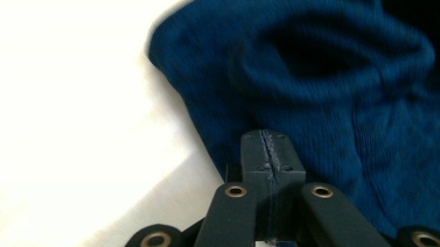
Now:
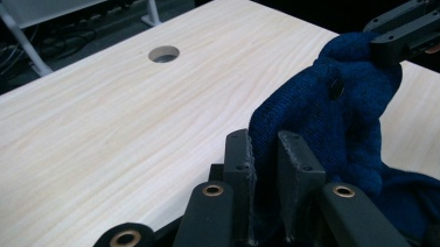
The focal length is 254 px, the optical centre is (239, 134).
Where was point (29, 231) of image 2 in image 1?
out of view
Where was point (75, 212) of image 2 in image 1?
out of view
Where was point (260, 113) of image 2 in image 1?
moved
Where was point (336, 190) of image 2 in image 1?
on the gripper
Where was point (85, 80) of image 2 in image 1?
out of view
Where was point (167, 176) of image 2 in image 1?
[131, 50]
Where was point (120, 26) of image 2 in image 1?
out of view
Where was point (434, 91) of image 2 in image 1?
out of view
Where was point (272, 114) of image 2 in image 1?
moved
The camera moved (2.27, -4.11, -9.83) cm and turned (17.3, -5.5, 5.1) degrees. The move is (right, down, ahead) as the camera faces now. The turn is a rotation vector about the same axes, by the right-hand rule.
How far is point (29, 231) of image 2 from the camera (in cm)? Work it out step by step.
In image 1: out of view, so can't triangulate
Estimated depth ≈ 22.8 cm
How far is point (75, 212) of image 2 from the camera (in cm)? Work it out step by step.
In image 1: out of view, so can't triangulate
Estimated depth ≈ 23.9 cm
